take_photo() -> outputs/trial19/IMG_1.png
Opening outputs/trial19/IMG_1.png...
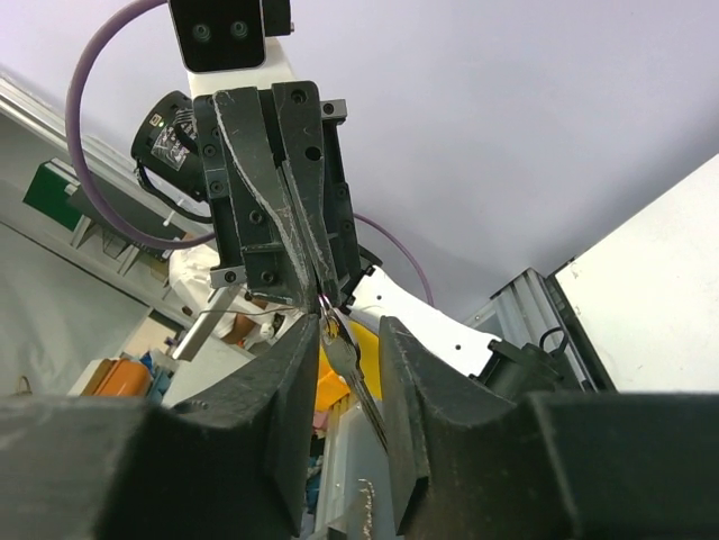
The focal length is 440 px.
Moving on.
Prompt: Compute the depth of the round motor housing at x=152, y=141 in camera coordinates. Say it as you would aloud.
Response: two hundred eighty-three millimetres

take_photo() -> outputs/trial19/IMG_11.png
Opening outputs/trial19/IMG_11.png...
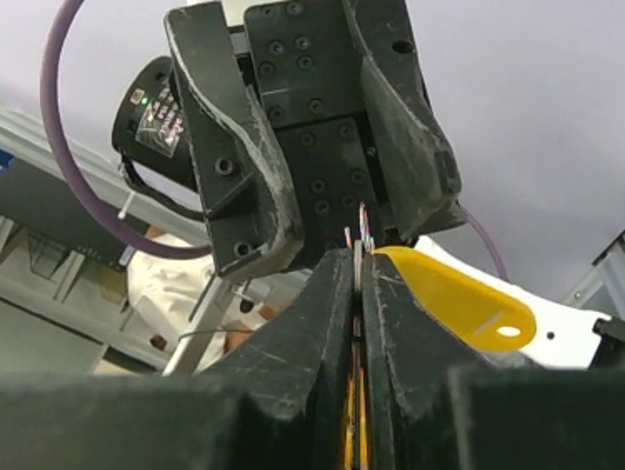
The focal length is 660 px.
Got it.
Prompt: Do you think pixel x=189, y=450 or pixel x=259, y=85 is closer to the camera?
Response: pixel x=189, y=450

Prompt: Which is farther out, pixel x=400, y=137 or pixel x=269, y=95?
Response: pixel x=269, y=95

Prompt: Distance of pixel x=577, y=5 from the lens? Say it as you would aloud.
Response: six hundred twenty-nine millimetres

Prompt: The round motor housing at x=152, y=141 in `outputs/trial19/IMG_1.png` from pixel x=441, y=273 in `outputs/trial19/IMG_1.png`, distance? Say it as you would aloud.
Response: five hundred eighty-six millimetres

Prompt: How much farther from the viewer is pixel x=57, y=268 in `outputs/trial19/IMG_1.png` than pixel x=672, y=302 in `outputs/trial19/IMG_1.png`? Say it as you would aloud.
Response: two thousand two hundred fifty-five millimetres

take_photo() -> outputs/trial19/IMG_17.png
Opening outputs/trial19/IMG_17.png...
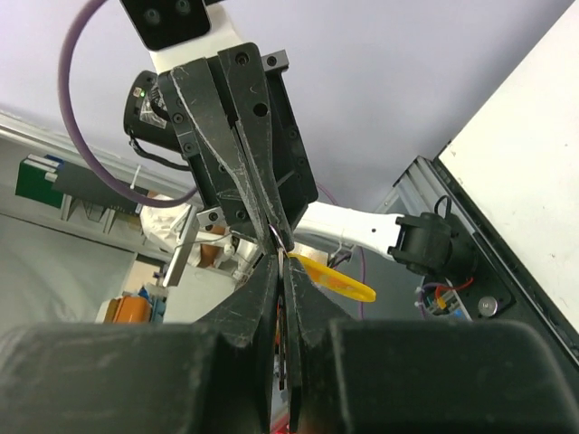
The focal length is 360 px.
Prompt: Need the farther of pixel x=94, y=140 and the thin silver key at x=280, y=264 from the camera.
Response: pixel x=94, y=140

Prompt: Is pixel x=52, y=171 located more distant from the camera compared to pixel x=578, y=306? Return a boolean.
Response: true

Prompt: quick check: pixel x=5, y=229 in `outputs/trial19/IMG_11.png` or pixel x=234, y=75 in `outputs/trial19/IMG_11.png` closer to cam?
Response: pixel x=234, y=75 in `outputs/trial19/IMG_11.png`

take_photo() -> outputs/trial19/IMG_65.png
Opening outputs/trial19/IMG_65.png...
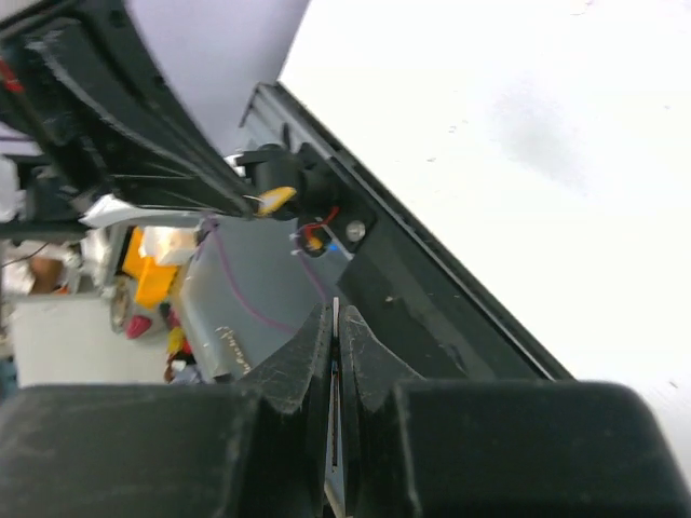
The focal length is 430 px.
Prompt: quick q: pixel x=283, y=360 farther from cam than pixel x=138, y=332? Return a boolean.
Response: false

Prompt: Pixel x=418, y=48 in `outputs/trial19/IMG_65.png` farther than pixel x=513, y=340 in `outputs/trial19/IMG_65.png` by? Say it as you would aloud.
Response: eighty-three millimetres

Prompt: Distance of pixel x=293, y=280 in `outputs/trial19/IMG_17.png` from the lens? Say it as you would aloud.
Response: one hundred seven millimetres

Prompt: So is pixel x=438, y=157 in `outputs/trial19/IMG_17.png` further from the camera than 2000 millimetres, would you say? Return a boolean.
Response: false

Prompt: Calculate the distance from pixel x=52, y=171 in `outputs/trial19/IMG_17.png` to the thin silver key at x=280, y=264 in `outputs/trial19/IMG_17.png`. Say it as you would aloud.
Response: three thousand forty millimetres

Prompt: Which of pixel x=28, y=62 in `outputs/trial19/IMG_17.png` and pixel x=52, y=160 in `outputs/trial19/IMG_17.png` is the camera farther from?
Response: pixel x=52, y=160 in `outputs/trial19/IMG_17.png`

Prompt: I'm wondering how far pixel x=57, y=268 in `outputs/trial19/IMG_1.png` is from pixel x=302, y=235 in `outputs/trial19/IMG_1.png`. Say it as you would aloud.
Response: three thousand two hundred sixteen millimetres

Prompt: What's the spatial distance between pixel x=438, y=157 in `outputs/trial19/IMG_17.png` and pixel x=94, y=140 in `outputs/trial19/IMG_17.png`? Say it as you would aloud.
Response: six hundred ninety-six millimetres

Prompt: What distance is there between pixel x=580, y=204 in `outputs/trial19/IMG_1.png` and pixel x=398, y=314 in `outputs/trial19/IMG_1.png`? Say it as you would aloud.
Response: three hundred seventy-two millimetres

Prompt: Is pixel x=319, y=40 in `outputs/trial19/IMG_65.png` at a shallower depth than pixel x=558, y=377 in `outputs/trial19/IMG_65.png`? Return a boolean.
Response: false

